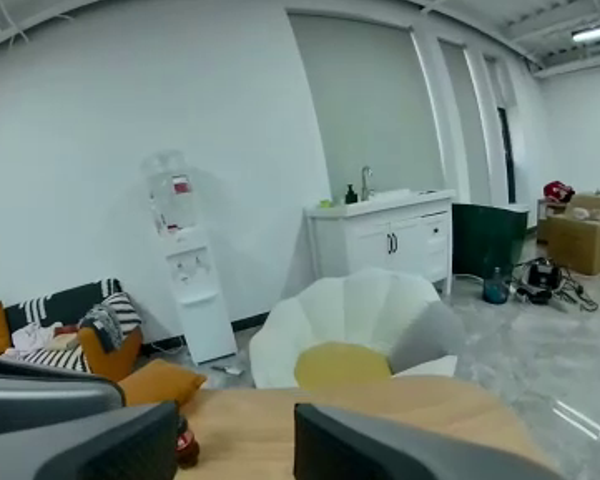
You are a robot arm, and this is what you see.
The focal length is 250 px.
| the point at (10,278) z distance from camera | 103.8 cm |
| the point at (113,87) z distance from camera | 129.2 cm |
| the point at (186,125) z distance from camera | 150.2 cm |
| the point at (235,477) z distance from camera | 31.4 cm |
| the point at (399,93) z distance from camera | 227.1 cm |
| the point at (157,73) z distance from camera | 139.8 cm |
